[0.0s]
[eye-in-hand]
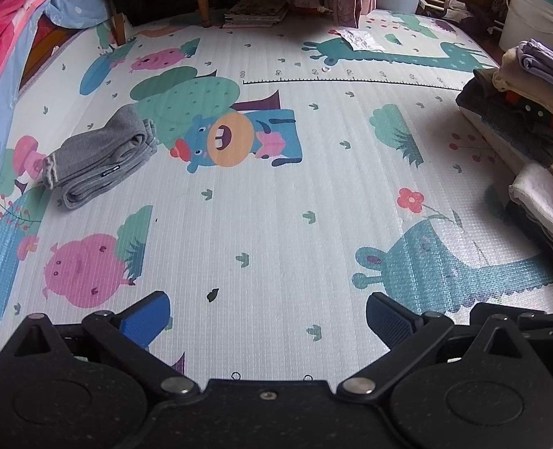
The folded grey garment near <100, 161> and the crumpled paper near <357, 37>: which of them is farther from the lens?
the crumpled paper
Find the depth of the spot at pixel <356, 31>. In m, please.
approximately 0.939 m
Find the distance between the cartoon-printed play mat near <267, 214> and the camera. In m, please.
approximately 0.530 m
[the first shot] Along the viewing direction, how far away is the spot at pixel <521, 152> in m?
approximately 0.527 m
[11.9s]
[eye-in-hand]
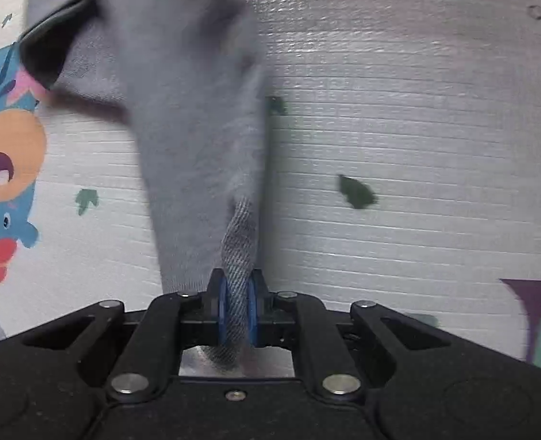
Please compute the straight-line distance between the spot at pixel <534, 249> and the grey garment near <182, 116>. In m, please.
approximately 0.226 m
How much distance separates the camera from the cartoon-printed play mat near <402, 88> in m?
approximately 0.191 m
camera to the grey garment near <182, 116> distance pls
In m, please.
approximately 0.206 m
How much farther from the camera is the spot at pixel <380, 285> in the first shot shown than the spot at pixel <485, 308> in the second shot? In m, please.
0.288 m
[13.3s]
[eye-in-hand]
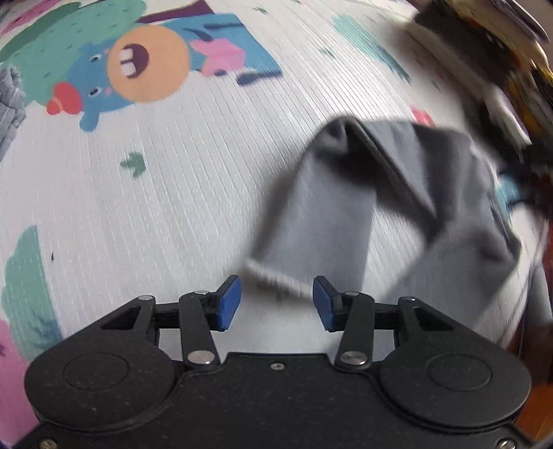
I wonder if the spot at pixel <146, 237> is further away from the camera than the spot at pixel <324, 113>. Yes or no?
no
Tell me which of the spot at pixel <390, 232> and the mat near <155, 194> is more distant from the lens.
the spot at pixel <390, 232>
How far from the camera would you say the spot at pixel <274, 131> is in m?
approximately 0.234 m
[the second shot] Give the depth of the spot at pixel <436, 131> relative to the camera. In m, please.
approximately 0.184 m
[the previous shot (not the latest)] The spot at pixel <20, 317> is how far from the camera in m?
approximately 0.262 m
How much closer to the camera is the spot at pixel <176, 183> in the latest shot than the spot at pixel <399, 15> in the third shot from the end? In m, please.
0.897 m
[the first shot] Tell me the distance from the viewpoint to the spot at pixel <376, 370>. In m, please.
approximately 0.066 m
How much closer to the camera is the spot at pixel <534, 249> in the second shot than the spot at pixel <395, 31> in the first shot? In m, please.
0.805 m
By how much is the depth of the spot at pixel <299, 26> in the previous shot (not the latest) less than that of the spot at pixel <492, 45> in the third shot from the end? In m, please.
0.811 m
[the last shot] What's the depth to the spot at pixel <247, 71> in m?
approximately 0.253 m
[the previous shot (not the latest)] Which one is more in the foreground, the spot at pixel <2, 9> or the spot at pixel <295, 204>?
the spot at pixel <295, 204>
